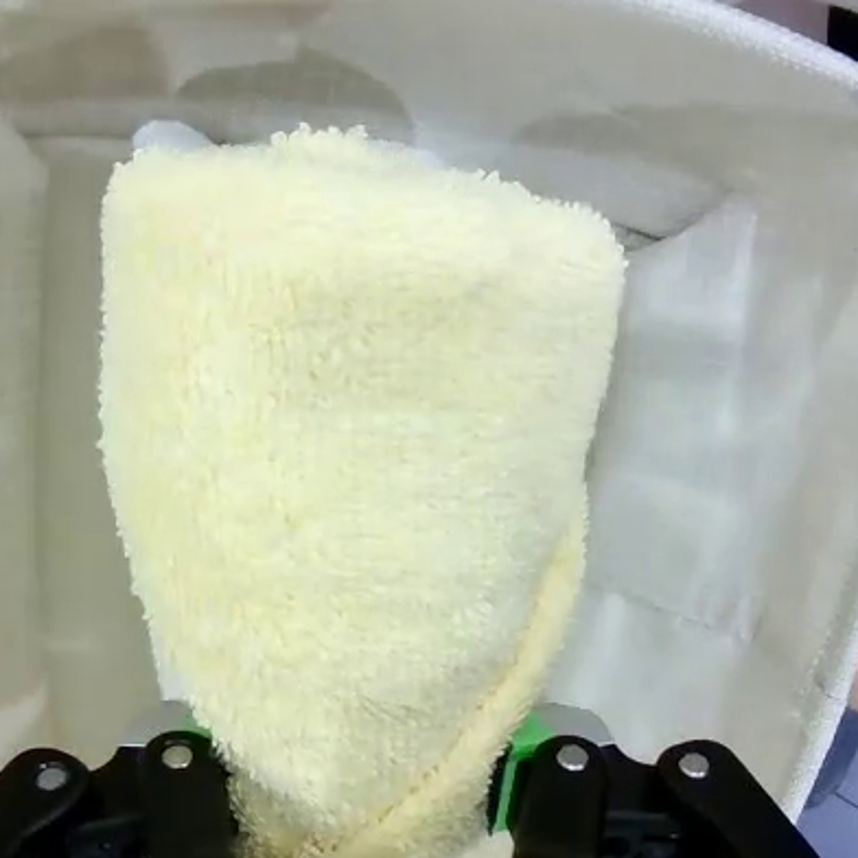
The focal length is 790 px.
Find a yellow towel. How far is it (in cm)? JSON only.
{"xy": [357, 335], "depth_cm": 9.2}
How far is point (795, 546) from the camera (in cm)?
19.3
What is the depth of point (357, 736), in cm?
10.5
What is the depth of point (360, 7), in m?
0.118
